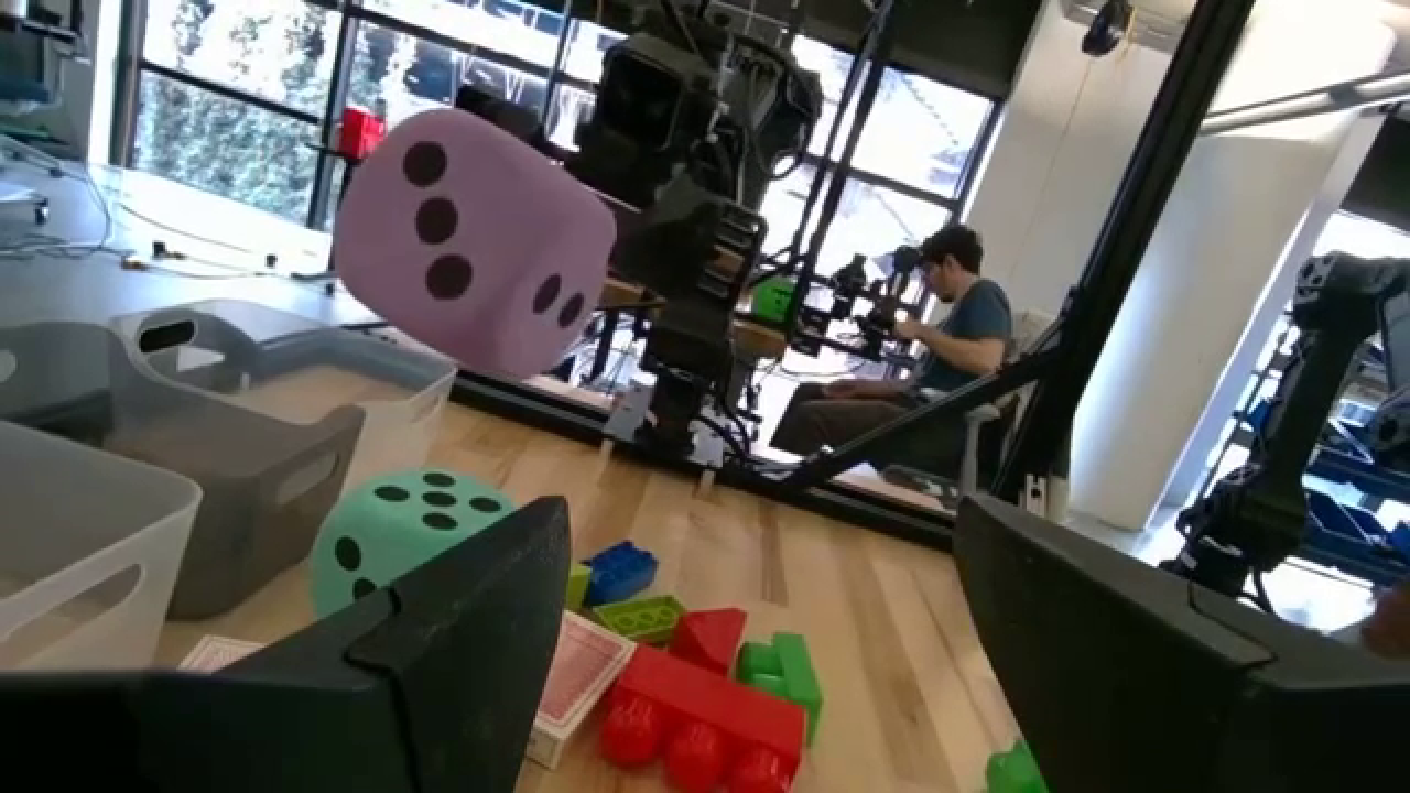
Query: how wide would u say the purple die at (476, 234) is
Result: Somewhere near 101 millimeters.
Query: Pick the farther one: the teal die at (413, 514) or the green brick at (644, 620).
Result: The green brick, by depth.
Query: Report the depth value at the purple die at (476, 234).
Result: Approximately 264 millimeters.
